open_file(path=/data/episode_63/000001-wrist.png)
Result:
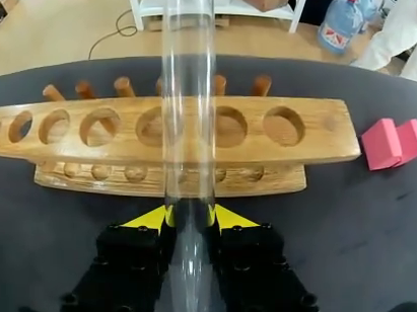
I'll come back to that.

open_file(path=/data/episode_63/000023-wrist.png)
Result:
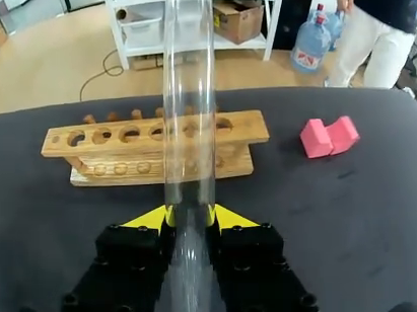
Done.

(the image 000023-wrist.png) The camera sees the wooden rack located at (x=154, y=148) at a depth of 7.7 inches.
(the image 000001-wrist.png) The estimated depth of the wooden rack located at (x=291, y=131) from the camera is 4.1 inches.
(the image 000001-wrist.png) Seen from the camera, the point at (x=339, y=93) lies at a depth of 8.4 inches.
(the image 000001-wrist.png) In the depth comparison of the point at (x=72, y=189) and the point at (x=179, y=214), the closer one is the point at (x=179, y=214).
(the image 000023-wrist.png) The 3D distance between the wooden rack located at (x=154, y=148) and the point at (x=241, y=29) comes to 57.3 inches.
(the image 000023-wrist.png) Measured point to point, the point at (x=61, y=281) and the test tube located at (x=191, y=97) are 10.7 inches apart.
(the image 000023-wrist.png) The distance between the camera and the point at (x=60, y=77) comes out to 57.7 inches.
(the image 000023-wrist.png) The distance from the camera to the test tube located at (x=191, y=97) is 3.6 inches.
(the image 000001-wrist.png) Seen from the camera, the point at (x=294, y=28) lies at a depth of 51.2 inches.
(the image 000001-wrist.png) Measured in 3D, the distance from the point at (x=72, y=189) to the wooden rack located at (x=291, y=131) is 7.1 inches.
